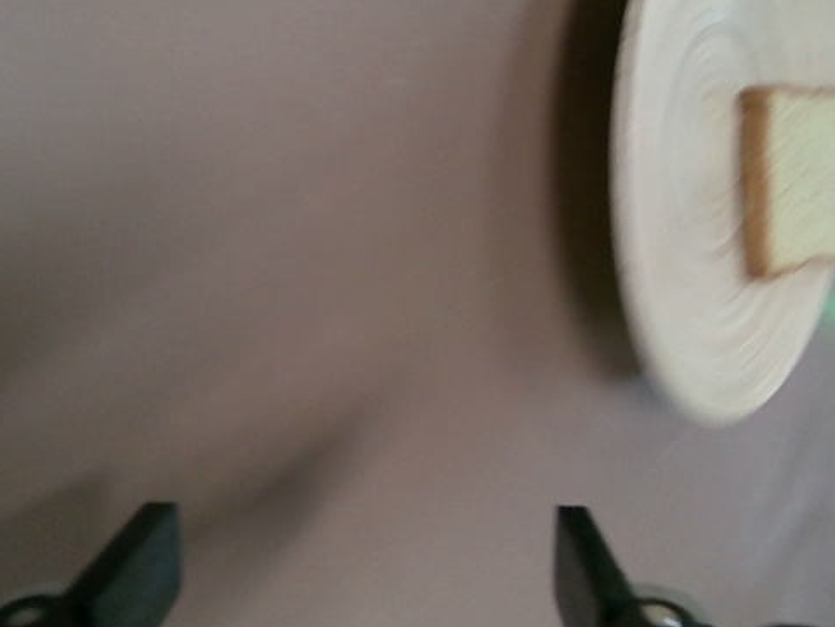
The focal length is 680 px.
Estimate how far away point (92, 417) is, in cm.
16.6
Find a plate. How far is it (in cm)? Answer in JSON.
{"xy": [717, 278], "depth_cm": 39.1}
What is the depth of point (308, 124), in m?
0.202
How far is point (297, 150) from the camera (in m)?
0.200
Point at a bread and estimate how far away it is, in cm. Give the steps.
Pixel: (823, 178)
Opposite edges: (821, 89), (821, 261)
Span in pixels = 261 − 89 = 172 px
Real span ≈ 10.9 cm
Distance = focal length × real span ÷ span in pixels = 680 × 10.9 ÷ 172 = 43.1 cm
